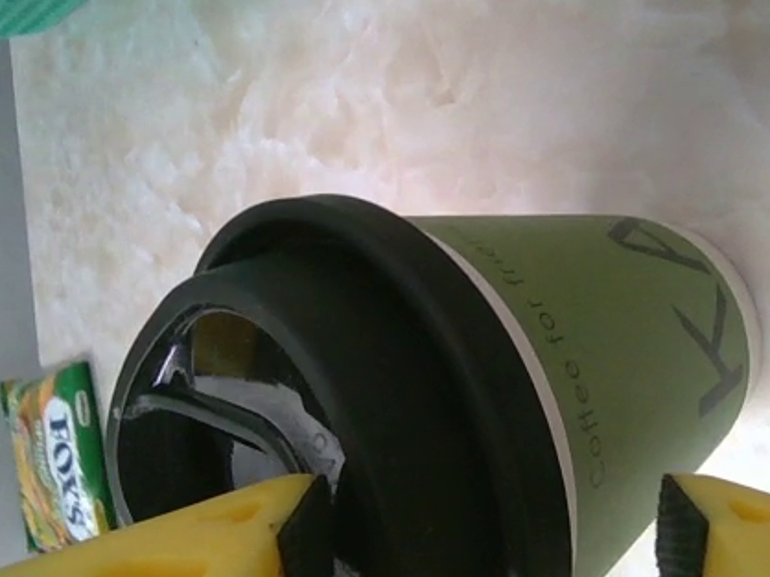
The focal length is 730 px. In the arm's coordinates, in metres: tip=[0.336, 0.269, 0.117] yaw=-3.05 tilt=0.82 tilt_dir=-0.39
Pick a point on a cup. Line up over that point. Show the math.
Cup: at (455, 395)
Going straight down, the gripper lands at: (497, 510)
Error right in the picture ≈ -0.003 m
Error up in the picture ≈ 0.016 m
Picture right, in the arm's axes = (cos(yaw), sin(yaw)) = (cos(-3.05), sin(-3.05)) = (-0.996, -0.091)
Picture up, in the arm's axes = (-sin(yaw), cos(yaw)) = (0.091, -0.996)
Move = error right × picture right + error up × picture up = -0.003 × (-0.996, -0.091) + 0.016 × (0.091, -0.996) = (0.004, -0.016) m
New position = tip + move = (0.336, 0.269) + (0.004, -0.016) = (0.340, 0.253) m
Distance to move = √(0.004² + (-0.016)²) = 0.016 m
Already lined up (within 0.02 m)? 0.016 < 0.02, so yes
